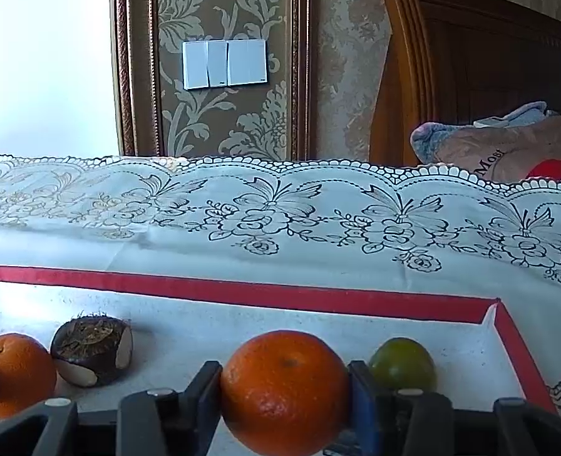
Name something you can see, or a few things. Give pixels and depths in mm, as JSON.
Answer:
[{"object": "green citrus", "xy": [402, 365], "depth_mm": 185}]

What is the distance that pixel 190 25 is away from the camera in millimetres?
784

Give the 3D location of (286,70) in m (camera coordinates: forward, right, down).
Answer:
(0.927, 0.012, -0.325)

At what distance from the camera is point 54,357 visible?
0.662 feet

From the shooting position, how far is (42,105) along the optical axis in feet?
2.400

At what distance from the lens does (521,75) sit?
131.2 cm

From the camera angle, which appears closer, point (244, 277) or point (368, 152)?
point (244, 277)

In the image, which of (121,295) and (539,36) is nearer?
(121,295)

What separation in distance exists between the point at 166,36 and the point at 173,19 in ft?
0.106

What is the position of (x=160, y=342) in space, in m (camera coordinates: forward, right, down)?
(0.243, -0.066, 0.062)

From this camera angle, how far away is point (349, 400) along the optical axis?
122mm

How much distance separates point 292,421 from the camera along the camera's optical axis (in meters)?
0.114

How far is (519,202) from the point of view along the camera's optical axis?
1.435 ft

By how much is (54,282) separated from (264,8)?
2.507ft

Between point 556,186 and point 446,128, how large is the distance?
64.4cm

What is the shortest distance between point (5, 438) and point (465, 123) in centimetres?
126.5

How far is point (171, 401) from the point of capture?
0.319 feet

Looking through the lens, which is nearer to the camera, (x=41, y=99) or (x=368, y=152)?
(x=41, y=99)
